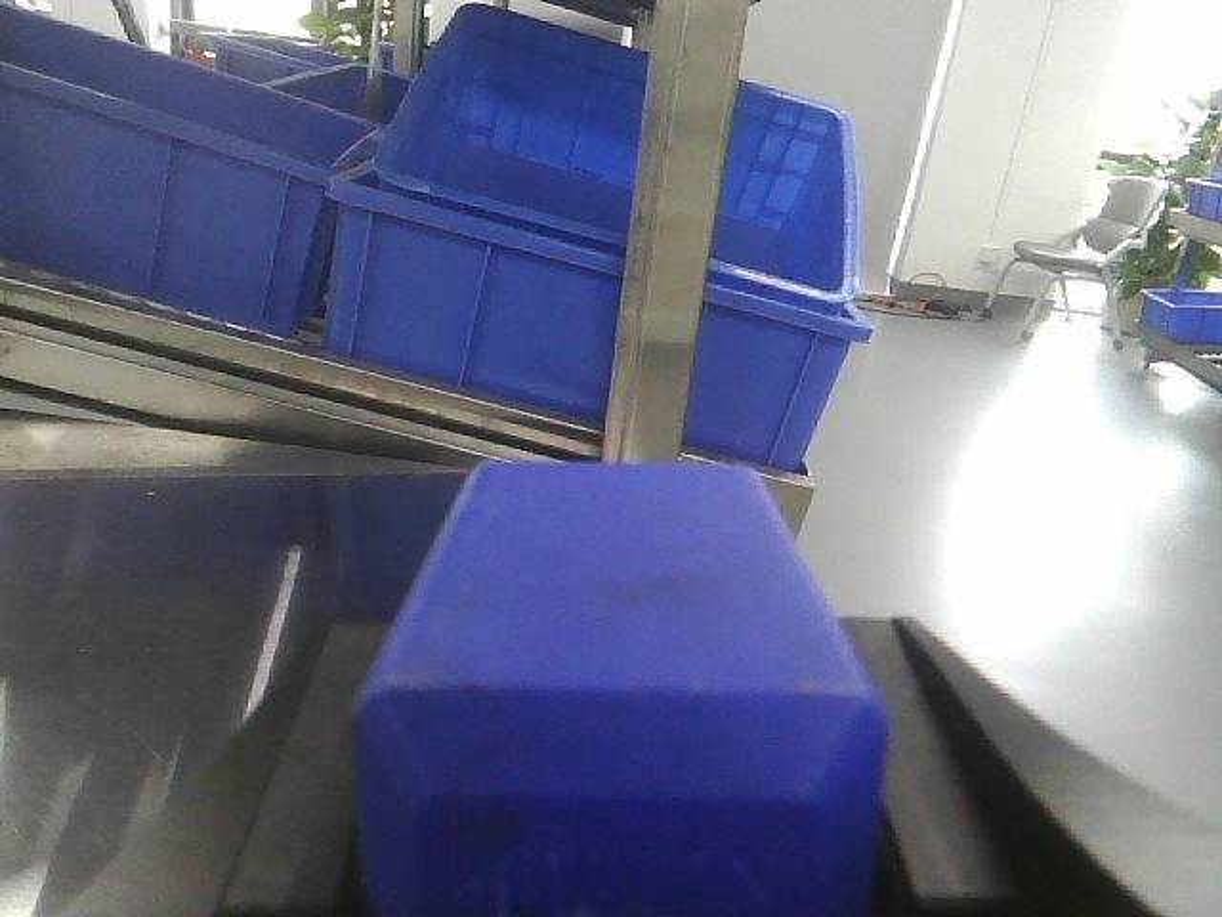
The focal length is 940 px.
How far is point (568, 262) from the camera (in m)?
0.801
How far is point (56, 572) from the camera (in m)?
0.570
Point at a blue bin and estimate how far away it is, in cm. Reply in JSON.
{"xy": [575, 251], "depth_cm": 79.3}
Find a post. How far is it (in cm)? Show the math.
Pixel: (678, 230)
Edges: (630, 223), (713, 236)
Span in pixels = √((713 - 630)² + (236 - 223)²) = 84 px
Physical span ≈ 6.4 cm
Distance from the camera = focal length · physical span / span in pixels = 940 · 6.4 / 84 = 71.6 cm
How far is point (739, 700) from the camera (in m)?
0.071
